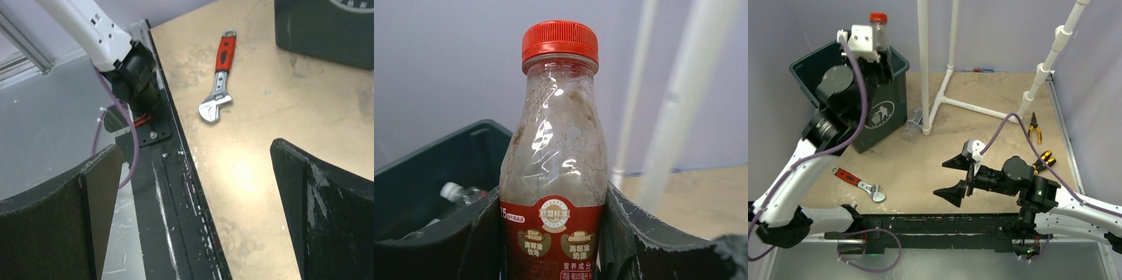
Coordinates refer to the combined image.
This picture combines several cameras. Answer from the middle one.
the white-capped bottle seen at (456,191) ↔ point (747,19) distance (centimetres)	73
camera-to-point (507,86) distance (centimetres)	62
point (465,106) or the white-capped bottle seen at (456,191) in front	white-capped bottle seen at (456,191)
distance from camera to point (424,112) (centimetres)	65
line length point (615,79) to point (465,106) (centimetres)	39
